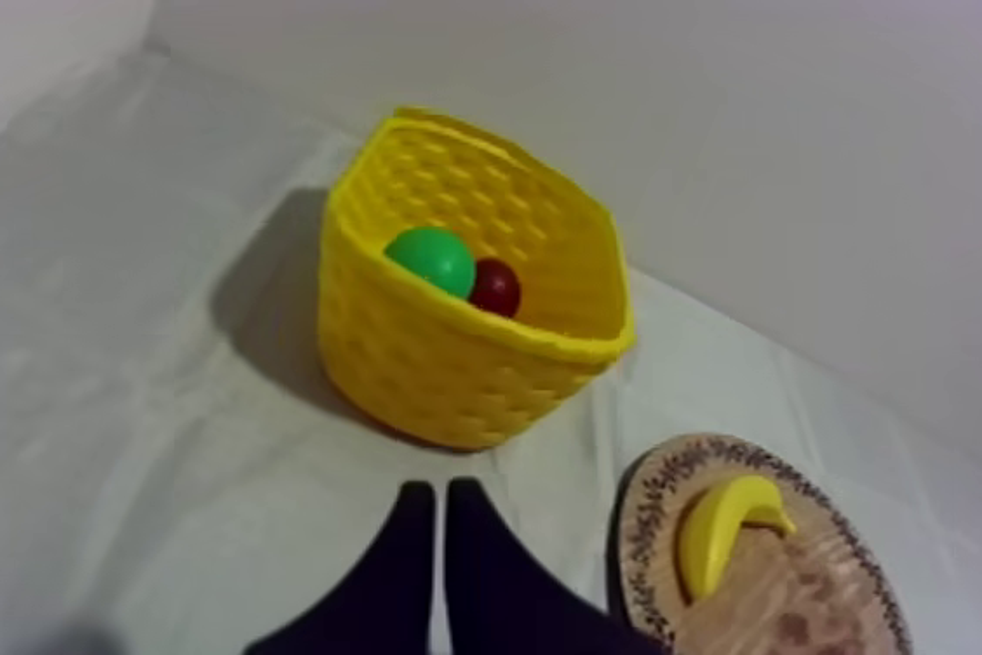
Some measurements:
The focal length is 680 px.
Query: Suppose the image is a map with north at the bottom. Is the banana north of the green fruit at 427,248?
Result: Yes.
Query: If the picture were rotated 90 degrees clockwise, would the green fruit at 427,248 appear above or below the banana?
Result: Above.
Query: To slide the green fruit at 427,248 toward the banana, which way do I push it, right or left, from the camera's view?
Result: Right.
